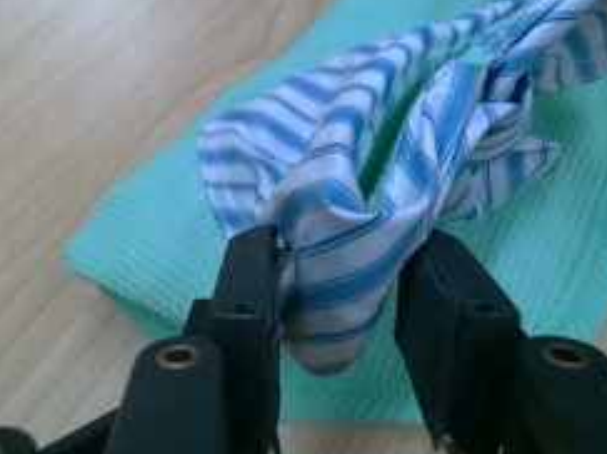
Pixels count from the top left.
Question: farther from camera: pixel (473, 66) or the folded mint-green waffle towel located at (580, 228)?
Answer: The folded mint-green waffle towel located at (580, 228) is the more distant one.

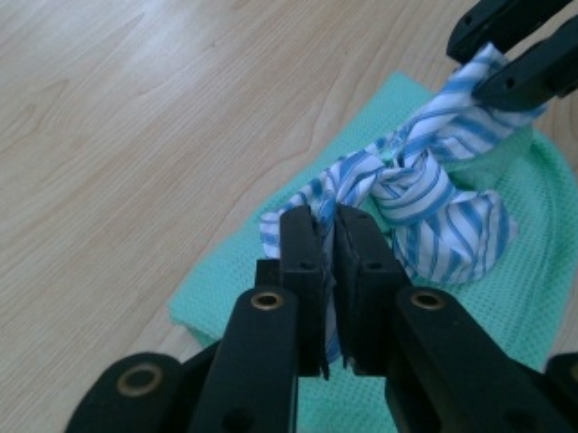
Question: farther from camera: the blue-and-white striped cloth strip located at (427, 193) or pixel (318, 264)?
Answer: The blue-and-white striped cloth strip located at (427, 193) is the more distant one.

